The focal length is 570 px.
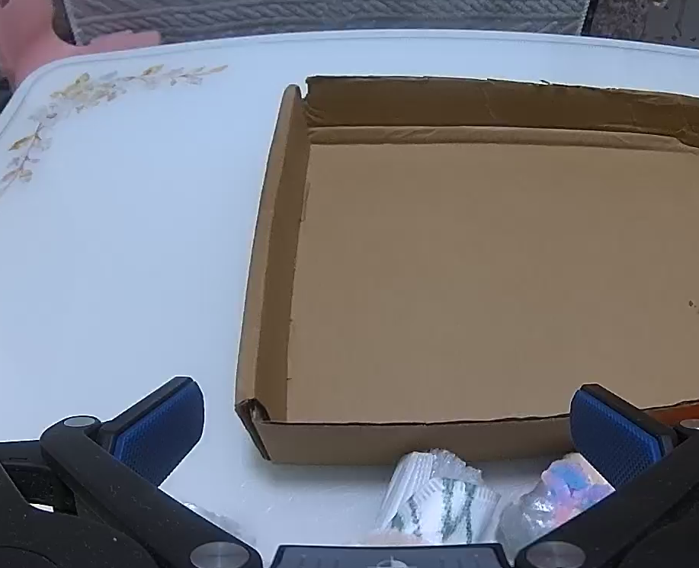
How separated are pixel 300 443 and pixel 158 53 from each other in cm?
42.0

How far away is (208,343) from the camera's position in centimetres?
28.0

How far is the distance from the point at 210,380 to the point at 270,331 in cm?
5.1

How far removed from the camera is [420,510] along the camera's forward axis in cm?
18.7

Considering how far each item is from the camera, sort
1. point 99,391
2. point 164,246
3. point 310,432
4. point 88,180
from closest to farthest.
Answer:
1. point 310,432
2. point 99,391
3. point 164,246
4. point 88,180

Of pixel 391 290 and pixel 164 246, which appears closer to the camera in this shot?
pixel 391 290

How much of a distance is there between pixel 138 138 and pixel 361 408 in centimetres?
27.3

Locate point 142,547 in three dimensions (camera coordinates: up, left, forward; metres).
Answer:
(-0.035, 0.028, 0.066)

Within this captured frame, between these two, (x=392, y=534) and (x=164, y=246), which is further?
(x=164, y=246)

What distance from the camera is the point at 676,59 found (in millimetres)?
472

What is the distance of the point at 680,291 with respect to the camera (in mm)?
282

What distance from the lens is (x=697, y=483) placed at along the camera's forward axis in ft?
0.234

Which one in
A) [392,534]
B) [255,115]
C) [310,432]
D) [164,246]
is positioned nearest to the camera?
[392,534]

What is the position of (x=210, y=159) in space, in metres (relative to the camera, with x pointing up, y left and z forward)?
(0.084, 0.096, 0.376)

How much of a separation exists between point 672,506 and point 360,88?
1.067 ft

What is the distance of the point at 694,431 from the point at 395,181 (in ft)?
0.908

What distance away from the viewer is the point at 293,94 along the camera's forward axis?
13.15 inches

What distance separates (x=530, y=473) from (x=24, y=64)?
1073 mm

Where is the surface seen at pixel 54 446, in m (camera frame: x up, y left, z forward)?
(-0.028, 0.052, 0.087)

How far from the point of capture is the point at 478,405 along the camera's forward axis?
0.812 ft

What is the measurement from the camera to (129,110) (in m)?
0.422

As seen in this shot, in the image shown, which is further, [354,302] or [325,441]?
[354,302]

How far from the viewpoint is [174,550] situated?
2.52 inches
